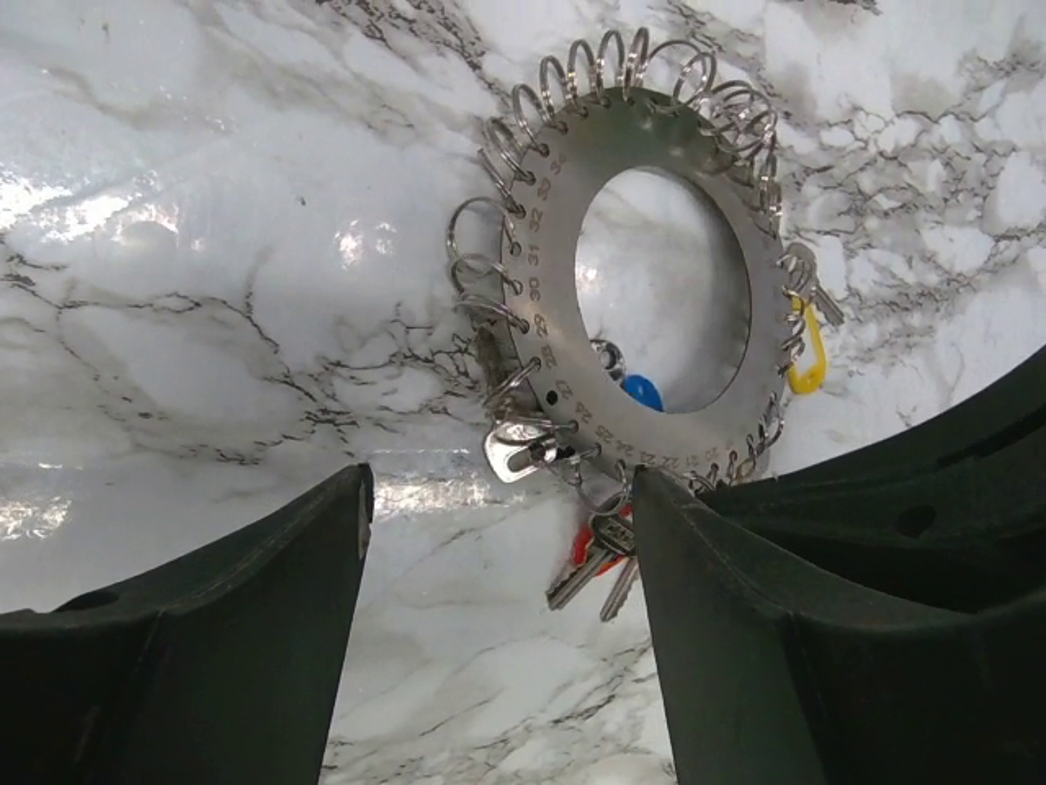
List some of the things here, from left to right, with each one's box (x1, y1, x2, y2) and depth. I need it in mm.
1. metal ring key holder: [446, 28, 816, 514]; 196 mm
2. silver key: [546, 515, 634, 610]; 235 mm
3. red key tag: [570, 504, 633, 576]; 239 mm
4. silver key: [600, 556, 639, 623]; 251 mm
5. blue key tag: [623, 375, 664, 412]; 234 mm
6. silver key: [786, 242, 845, 327]; 291 mm
7. yellow key tag: [788, 298, 829, 394]; 295 mm

